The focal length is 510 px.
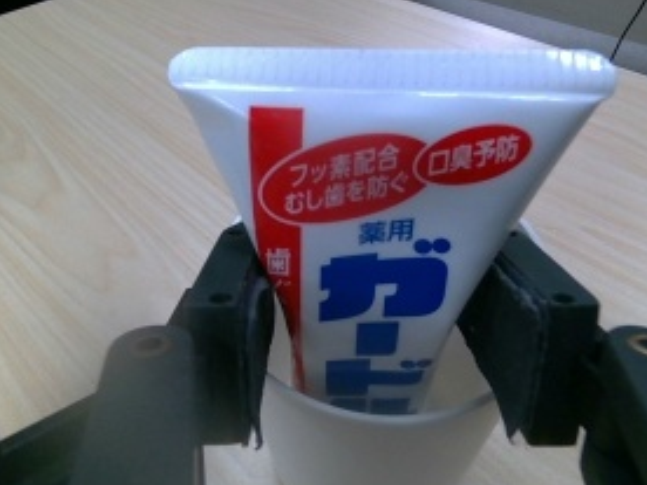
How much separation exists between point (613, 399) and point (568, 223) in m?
0.21

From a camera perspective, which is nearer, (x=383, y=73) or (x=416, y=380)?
(x=383, y=73)

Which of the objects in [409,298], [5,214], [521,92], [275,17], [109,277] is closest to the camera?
[521,92]

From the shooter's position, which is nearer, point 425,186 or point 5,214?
point 425,186

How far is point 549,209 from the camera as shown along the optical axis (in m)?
0.27

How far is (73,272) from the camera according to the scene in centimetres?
24.6

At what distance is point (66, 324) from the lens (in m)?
0.23

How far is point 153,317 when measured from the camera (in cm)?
22.6

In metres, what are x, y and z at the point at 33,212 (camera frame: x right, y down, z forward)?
(-0.159, -0.017, 0.277)

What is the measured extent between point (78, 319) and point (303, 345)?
0.578ft

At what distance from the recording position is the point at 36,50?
16.28 inches

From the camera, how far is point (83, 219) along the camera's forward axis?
272 millimetres

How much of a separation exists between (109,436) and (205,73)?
0.04 m

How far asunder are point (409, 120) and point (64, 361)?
0.669ft

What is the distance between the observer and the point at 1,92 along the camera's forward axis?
370mm

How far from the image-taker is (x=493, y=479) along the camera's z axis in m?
0.18

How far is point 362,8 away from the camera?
45.4 centimetres

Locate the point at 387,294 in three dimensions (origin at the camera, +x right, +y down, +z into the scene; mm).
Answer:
(10, 8, 78)

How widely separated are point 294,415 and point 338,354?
0.046ft

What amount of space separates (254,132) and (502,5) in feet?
5.09

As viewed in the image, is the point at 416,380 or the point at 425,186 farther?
the point at 416,380

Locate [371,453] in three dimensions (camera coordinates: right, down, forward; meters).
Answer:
(0.008, 0.037, 0.091)

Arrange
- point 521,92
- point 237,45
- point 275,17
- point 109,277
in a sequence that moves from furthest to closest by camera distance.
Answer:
point 275,17 > point 237,45 > point 109,277 > point 521,92
